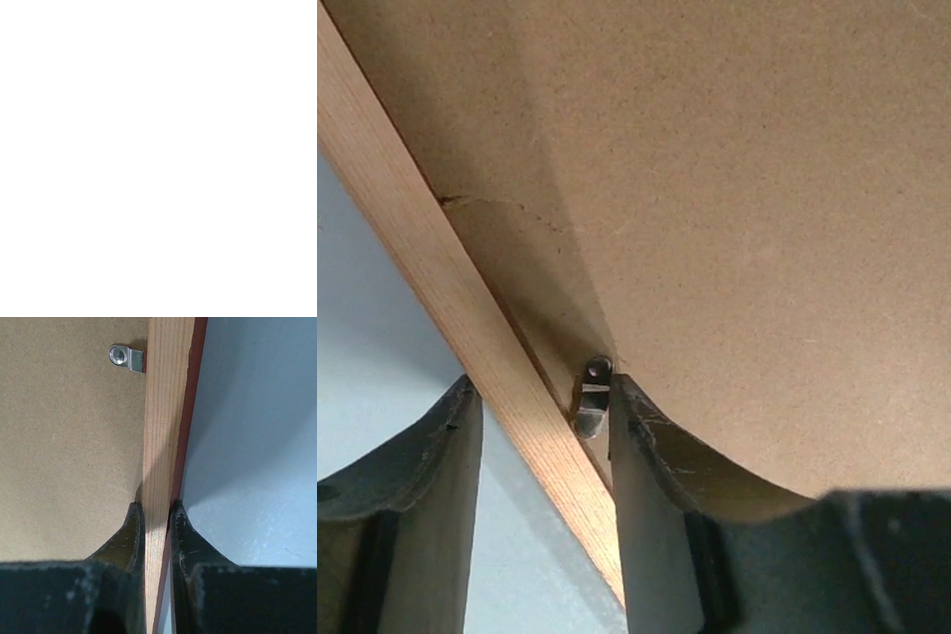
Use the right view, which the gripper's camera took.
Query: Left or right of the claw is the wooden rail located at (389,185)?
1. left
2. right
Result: 1
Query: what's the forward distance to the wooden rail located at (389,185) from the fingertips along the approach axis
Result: 0.5 in
